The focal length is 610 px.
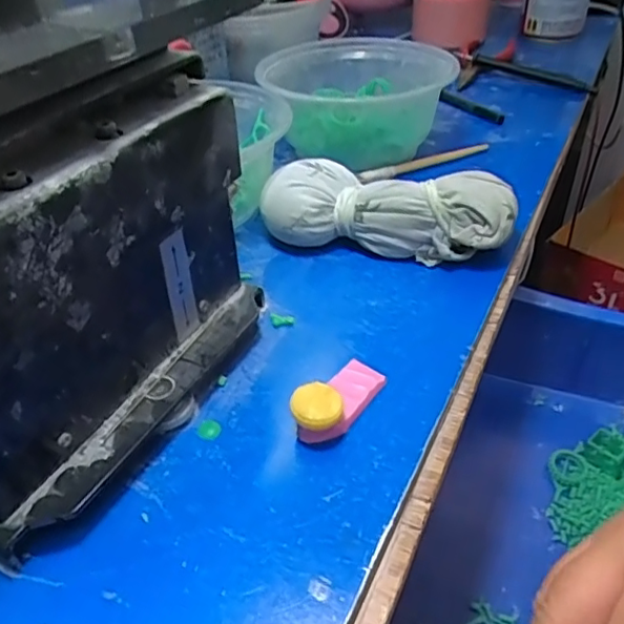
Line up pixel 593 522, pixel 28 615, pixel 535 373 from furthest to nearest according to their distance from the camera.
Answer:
pixel 535 373 → pixel 593 522 → pixel 28 615

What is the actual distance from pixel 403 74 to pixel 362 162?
0.314ft

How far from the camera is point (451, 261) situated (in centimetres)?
32.6

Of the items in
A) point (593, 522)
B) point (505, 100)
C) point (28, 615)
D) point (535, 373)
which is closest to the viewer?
point (28, 615)

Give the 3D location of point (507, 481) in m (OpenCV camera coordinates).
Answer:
(0.127, 0.110, 0.394)

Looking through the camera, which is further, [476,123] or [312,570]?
[476,123]

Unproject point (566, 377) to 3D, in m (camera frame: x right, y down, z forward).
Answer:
(0.181, 0.047, 0.434)

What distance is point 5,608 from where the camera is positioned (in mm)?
197

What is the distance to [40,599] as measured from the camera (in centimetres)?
19.9

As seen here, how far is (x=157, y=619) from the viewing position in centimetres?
19.2

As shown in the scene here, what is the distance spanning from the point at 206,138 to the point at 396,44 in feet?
0.887

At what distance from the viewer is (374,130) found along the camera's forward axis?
0.395 meters

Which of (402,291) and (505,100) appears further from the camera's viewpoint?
(505,100)

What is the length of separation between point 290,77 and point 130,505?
1.103 ft

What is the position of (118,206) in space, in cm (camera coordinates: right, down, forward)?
(-6.5, -3.5, 20.4)

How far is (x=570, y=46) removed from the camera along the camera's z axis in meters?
0.593

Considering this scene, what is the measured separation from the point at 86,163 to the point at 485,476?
31.7 cm

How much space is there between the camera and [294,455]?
9.40 inches

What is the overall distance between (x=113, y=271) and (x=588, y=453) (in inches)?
13.01

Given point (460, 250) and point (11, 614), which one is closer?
point (11, 614)

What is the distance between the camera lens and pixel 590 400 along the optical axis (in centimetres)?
43.2

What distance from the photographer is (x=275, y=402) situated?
0.859ft

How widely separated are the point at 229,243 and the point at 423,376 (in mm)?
107
